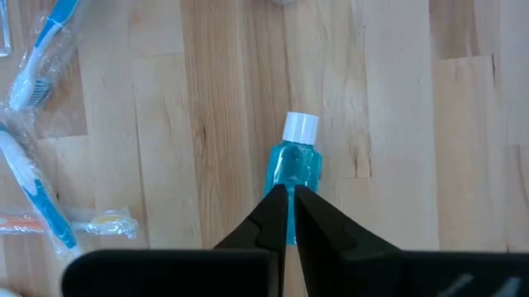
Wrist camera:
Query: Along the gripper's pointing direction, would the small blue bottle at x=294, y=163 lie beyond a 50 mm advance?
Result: yep
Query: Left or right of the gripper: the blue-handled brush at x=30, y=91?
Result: left
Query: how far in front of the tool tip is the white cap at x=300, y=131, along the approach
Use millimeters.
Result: 73 mm
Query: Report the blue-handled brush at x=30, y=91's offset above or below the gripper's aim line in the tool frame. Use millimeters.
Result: 26 mm up
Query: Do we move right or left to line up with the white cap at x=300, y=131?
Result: right
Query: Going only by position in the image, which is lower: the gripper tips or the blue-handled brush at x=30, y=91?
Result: the gripper tips
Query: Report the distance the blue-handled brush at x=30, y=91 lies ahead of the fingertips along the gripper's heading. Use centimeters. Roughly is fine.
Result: 11 cm
